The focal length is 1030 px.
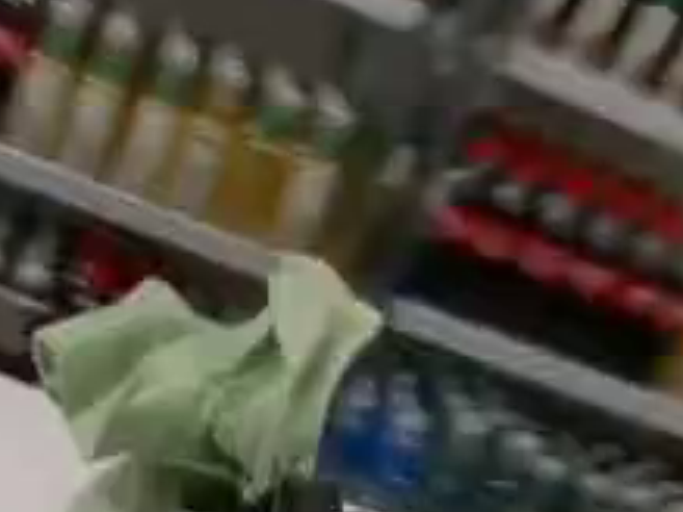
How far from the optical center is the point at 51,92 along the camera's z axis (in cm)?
123.5

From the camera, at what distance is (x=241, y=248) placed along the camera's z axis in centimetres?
131.6

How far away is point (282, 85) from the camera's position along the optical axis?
1.33 meters

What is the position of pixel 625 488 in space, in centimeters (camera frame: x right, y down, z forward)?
(40.2, 33.5, 156.9)

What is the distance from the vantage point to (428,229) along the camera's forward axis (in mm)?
1373

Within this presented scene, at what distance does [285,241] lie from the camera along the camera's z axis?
1343mm

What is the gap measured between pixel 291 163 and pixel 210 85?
0.14 metres

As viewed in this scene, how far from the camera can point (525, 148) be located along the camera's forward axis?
4.820 feet

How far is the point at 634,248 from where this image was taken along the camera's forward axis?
1.45 meters

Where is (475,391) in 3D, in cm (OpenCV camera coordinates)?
(19.6, 20.6, 161.5)

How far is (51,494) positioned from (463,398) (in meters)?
1.06

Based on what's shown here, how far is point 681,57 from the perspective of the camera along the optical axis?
1.39 metres

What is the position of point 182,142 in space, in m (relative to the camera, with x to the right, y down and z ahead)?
(-0.203, -0.144, 1.285)

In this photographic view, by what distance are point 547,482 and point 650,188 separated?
1.566 feet

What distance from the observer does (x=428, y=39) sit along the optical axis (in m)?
1.26
